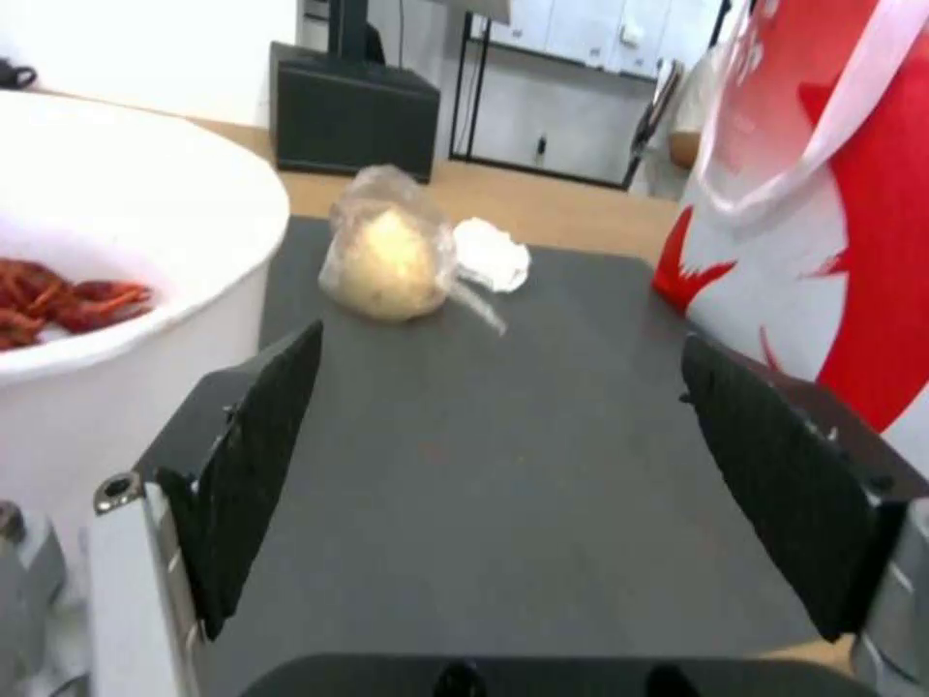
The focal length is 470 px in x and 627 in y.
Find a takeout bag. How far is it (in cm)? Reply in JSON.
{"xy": [794, 255], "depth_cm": 35.2}
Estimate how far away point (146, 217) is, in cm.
29.3
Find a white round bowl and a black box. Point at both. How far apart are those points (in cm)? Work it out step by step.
White round bowl: at (114, 192), depth ≈ 28.8 cm
Black box: at (346, 117), depth ≈ 57.0 cm
Difference across the image ≈ 15.7 cm
Depth difference = 57.0 - 28.8 = 28.2 cm
Total distance = √(difference across the image² + depth difference²) = √(15.7² + 28.2²) = 32.3 cm
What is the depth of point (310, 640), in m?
0.187
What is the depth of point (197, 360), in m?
0.178
